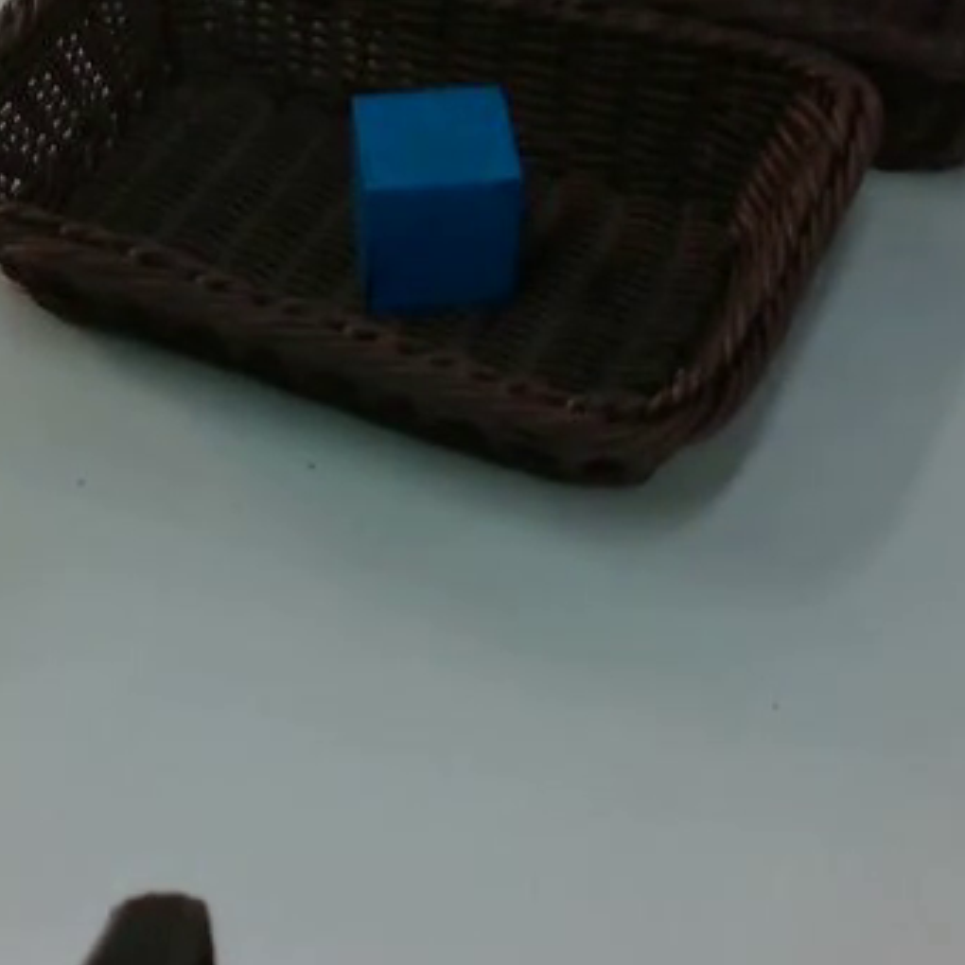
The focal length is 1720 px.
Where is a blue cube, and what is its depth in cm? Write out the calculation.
Pixel: (441, 180)
Opposite edges: (432, 89), (446, 307)
Span in pixels = sqrt((446 - 432)**2 + (307 - 89)**2) = 218 px
Physical span ~ 7.0 cm
Depth = focal length * physical span / span in pixels = 1720 * 7.0 / 218 = 55.2 cm
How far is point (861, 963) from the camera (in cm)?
42.3
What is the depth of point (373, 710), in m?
0.478
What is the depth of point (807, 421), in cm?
54.6
